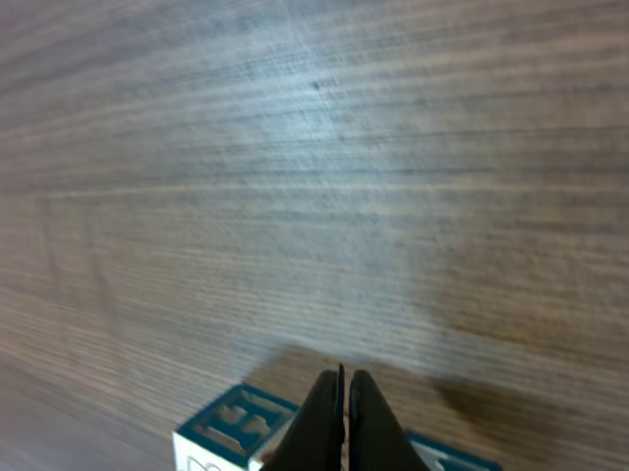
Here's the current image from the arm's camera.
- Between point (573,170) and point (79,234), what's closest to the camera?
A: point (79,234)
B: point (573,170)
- B
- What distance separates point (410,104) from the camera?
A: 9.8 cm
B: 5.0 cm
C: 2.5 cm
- A
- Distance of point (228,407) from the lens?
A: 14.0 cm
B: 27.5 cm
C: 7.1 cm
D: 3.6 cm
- A
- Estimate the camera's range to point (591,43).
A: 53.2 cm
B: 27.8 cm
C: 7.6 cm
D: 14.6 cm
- C
